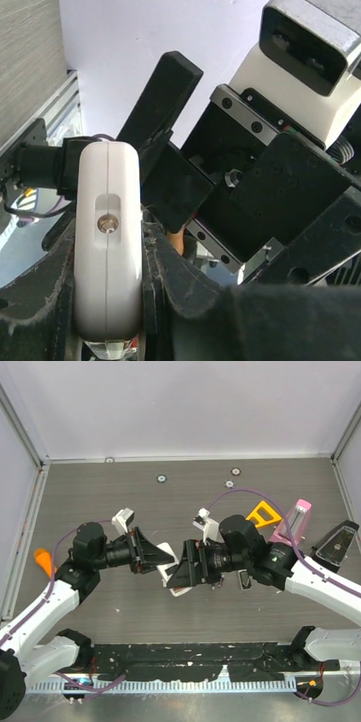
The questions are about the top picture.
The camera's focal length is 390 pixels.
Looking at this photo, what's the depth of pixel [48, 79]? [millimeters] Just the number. 642
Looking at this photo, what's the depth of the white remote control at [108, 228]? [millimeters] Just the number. 93
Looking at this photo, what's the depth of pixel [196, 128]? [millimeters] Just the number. 224
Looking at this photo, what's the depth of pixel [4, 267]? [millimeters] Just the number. 87
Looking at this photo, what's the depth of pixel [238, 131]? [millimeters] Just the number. 212
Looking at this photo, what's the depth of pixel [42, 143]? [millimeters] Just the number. 610
